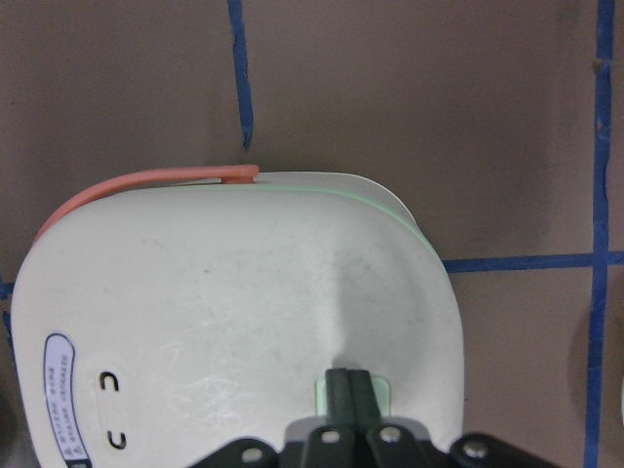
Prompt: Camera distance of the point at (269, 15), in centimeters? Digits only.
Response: 31.6

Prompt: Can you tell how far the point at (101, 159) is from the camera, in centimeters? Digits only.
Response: 35.6

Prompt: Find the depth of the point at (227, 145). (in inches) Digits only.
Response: 13.4

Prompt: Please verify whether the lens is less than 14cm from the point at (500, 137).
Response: No.

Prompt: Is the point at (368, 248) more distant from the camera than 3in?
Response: Yes.

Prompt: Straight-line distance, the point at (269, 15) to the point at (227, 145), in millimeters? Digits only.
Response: 96

